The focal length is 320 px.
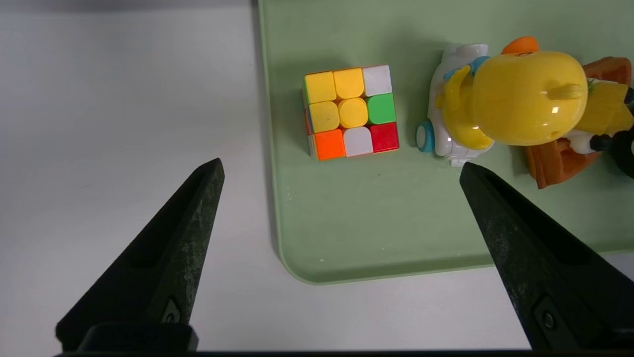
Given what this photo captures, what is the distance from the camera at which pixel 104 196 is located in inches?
9.93

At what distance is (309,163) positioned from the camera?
0.26 metres

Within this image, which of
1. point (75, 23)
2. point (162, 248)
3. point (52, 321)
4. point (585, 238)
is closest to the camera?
point (162, 248)

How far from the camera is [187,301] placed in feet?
0.28

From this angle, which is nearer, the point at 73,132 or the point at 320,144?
the point at 320,144

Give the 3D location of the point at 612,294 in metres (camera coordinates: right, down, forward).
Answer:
(0.062, 0.024, 0.067)

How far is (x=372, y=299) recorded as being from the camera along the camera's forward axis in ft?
0.93

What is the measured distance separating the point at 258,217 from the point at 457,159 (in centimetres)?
16.9

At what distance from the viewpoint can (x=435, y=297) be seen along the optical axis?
29.0cm

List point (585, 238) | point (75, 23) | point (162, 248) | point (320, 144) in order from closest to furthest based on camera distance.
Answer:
1. point (162, 248)
2. point (320, 144)
3. point (75, 23)
4. point (585, 238)

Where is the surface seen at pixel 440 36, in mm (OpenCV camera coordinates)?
(103, -119, 263)

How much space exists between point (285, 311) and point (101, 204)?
17.4cm

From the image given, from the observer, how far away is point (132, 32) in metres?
0.24

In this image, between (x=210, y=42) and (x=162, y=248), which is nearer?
(x=162, y=248)

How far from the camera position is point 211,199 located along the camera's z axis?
4.38 inches

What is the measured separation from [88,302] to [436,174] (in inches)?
10.24

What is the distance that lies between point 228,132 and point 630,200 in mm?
371

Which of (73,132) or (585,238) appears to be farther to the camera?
(585,238)

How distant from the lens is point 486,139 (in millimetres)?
222

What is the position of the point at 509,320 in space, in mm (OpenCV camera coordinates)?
(183, 133, 300)

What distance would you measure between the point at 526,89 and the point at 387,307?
20.8 centimetres

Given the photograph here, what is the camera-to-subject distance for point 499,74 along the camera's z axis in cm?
17.1
